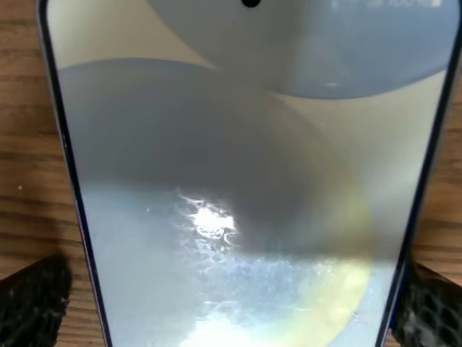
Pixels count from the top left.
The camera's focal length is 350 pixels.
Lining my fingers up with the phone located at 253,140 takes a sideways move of 0.2 inches right.
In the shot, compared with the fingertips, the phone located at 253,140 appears higher.
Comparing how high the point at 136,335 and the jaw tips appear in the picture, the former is lower.
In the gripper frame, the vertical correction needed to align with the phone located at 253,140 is 1.7 inches up.
